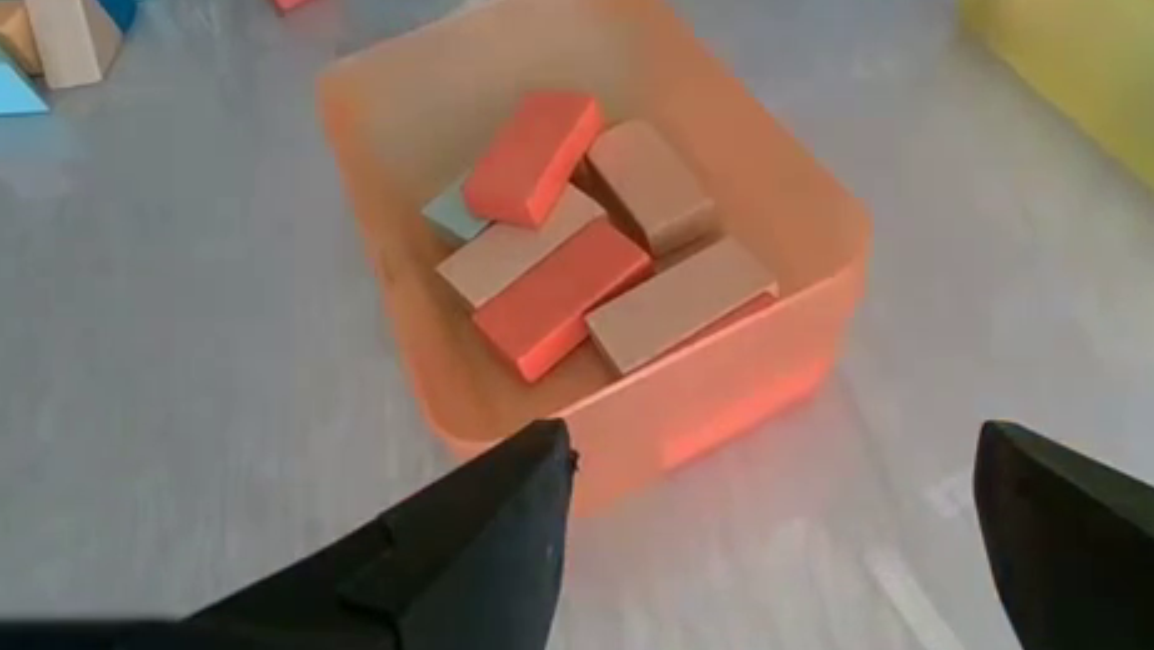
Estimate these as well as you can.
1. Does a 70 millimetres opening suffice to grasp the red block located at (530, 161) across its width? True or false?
true
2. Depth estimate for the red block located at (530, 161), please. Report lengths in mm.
301 millimetres
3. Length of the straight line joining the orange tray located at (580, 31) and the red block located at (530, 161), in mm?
62 millimetres
